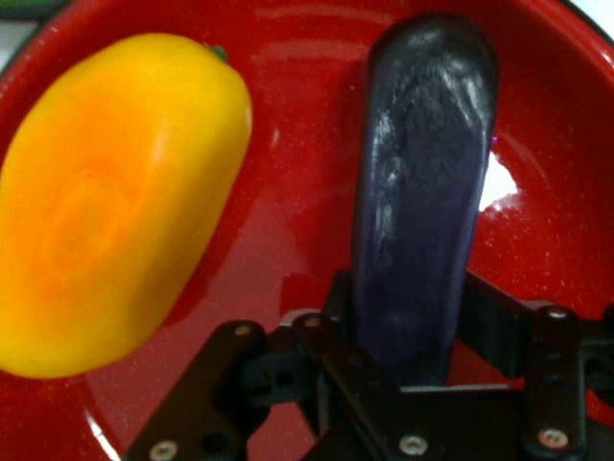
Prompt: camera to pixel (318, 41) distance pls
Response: Approximately 189 mm

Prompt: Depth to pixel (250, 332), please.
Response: Approximately 146 mm

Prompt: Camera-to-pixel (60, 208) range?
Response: Approximately 170 mm

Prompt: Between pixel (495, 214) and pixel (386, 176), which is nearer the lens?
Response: Pixel (386, 176)

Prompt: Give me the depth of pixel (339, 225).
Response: Approximately 201 mm

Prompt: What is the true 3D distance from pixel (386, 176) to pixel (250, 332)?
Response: Approximately 52 mm

